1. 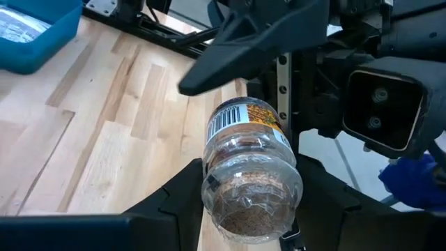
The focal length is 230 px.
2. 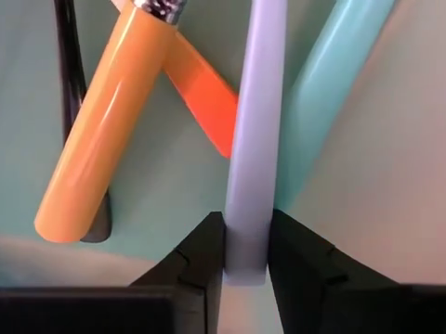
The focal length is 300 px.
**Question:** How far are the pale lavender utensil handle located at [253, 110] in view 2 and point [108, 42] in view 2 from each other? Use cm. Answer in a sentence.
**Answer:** Taking depth into account, the pale lavender utensil handle located at [253, 110] in view 2 and point [108, 42] in view 2 are 4.3 cm apart.

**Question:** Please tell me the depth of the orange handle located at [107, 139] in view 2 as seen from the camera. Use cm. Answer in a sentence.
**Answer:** From where the picture was taken, the orange handle located at [107, 139] in view 2 is about 8.6 cm away.

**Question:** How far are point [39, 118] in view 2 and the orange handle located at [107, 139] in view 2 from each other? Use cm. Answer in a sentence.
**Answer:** Measured point to point, point [39, 118] in view 2 and the orange handle located at [107, 139] in view 2 are 3.2 cm apart.

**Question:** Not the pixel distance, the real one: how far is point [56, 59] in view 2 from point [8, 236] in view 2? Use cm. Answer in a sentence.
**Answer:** Point [56, 59] in view 2 and point [8, 236] in view 2 are 9.0 cm apart.

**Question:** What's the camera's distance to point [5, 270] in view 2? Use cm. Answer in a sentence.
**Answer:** Point [5, 270] in view 2 lies at roughly 14.6 cm from the camera.

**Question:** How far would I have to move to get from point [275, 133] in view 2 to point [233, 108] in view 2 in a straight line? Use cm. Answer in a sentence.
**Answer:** The distance from point [275, 133] in view 2 to point [233, 108] in view 2 is 1.6 cm.

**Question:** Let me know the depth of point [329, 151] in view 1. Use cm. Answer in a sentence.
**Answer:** Relative to the camera, point [329, 151] in view 1 sits at a depth of 214.1 cm.

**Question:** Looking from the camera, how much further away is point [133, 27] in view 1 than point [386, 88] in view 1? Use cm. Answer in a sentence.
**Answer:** The range offset of point [133, 27] in view 1 beyond point [386, 88] in view 1 is 41.7 cm.

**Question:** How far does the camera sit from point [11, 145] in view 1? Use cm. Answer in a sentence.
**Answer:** Looking through the camera, point [11, 145] in view 1 is about 28.9 cm away.

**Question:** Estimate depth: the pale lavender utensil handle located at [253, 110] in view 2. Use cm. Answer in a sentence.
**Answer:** The pale lavender utensil handle located at [253, 110] in view 2 lies at roughly 8.6 cm from the camera.

